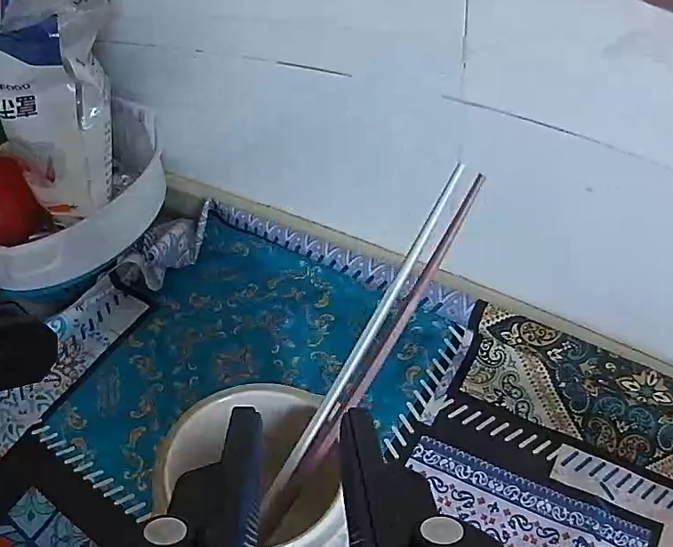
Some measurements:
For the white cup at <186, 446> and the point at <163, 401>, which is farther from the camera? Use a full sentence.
Of the white cup at <186, 446> and the point at <163, 401>, the one sitting further away is the point at <163, 401>.
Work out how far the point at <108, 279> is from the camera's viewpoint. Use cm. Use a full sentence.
From the viewpoint of this photo, the point at <108, 279> is 44.3 centimeters away.
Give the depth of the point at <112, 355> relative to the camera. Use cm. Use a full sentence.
Along the camera's viewing axis, the point at <112, 355> is 39.2 centimeters out.
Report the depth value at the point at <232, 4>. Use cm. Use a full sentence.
The point at <232, 4> lies at roughly 32.7 centimeters from the camera.
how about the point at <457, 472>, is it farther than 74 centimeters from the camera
No.
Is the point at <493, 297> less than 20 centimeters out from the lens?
No.
